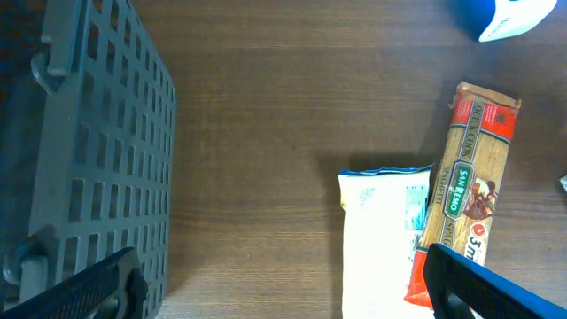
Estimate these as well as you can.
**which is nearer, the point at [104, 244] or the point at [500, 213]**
The point at [104, 244]

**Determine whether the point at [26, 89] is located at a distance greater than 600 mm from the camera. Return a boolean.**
False

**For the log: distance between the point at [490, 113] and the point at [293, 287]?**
366 mm

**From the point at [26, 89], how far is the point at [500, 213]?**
731 mm

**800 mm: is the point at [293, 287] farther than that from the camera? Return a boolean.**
False

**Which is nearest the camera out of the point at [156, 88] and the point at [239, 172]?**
The point at [156, 88]

